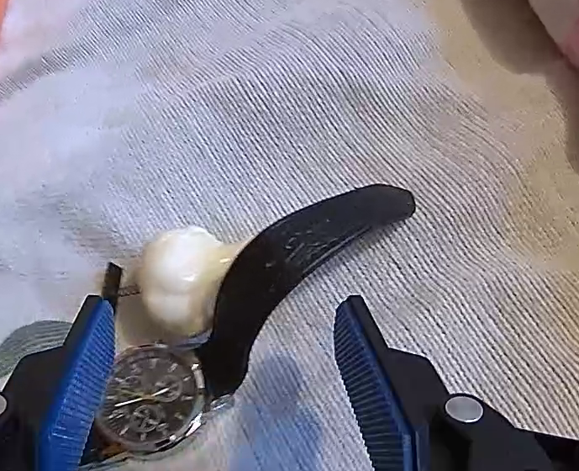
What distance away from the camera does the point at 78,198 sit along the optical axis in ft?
0.604

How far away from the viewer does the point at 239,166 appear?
18.1 centimetres

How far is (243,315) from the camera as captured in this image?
13.6cm

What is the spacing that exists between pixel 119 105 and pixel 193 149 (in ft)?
0.180

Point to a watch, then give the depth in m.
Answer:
(155, 408), 0.149 m

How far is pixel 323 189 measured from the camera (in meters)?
0.173

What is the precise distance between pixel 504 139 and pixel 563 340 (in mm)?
69

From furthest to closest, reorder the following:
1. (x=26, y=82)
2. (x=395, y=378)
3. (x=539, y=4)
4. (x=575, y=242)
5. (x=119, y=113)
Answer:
(x=26, y=82) > (x=119, y=113) > (x=539, y=4) > (x=575, y=242) > (x=395, y=378)

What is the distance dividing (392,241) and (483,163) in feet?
0.132

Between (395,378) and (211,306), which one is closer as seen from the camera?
(395,378)

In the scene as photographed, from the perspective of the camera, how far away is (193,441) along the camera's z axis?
5.64 inches

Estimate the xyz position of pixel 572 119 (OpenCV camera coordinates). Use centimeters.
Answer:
(10.0, -3.7, 15.9)

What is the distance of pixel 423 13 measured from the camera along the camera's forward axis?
0.190 m

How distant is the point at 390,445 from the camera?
0.082 meters

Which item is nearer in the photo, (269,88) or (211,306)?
(211,306)

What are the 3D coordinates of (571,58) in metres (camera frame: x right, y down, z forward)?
(0.104, -0.060, 0.161)

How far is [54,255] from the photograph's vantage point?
0.594 ft
